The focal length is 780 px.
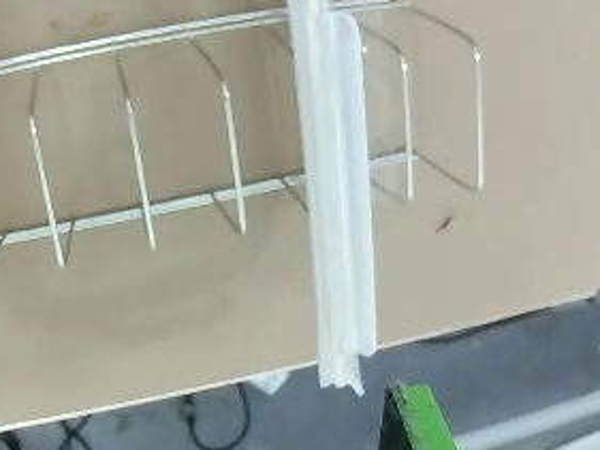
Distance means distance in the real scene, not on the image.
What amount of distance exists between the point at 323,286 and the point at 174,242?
0.153 metres

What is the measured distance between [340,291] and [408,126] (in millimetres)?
170

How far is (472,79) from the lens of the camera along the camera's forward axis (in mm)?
420

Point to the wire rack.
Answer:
[139, 182]

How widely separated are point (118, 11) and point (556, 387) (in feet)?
5.385

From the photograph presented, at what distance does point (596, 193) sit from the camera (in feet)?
1.518

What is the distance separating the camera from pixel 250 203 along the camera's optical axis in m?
0.415

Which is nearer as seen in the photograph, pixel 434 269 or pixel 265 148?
pixel 265 148

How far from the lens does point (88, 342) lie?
421 millimetres

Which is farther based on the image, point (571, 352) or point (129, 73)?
point (571, 352)

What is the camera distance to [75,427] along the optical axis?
1497 mm

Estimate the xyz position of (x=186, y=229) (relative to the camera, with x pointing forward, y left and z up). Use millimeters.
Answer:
(412, 60, -2)

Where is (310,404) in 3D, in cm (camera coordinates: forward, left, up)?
(160.5, -2.7, -37.6)

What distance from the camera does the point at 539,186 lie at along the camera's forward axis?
17.78 inches

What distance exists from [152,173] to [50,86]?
7.0 cm

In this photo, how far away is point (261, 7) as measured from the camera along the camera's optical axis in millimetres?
383

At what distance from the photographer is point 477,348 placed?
1.675m

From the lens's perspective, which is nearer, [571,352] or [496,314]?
[496,314]
